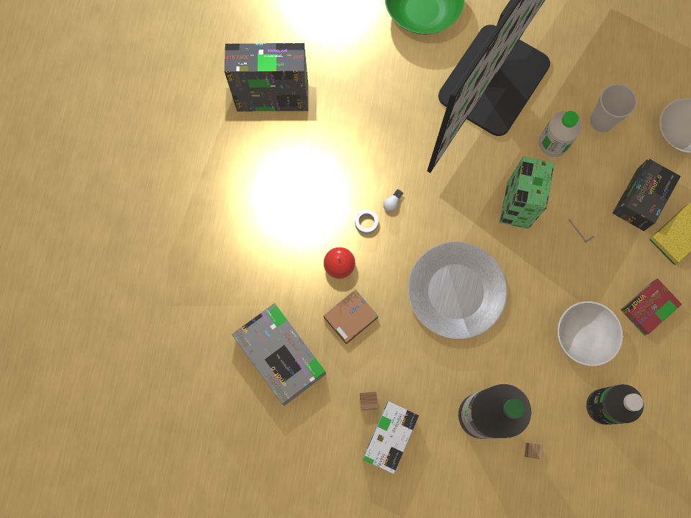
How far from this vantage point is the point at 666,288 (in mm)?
1555

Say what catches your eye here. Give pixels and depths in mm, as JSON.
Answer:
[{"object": "box", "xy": [527, 193], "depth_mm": 1471}, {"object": "block", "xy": [533, 450], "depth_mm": 1484}]

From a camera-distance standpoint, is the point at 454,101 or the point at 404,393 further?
the point at 404,393

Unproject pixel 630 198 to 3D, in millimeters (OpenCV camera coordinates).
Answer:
(568, -120, 1562)

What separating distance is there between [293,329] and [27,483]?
0.585m

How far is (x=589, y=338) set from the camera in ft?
5.103

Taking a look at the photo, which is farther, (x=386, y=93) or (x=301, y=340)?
(x=386, y=93)

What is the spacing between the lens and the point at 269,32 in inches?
67.38

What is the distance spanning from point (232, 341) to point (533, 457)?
2.045 ft

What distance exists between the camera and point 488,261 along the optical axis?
1.575 meters

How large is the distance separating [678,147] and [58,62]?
1.334 meters

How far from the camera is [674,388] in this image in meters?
1.537

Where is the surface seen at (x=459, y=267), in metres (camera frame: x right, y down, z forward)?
(0.231, 0.017, 1.588)

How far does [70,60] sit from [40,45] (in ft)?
0.254

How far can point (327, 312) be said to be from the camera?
154.3 cm

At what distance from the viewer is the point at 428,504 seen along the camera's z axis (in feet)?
4.874

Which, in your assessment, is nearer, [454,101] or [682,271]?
[454,101]

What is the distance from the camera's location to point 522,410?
1.221 m
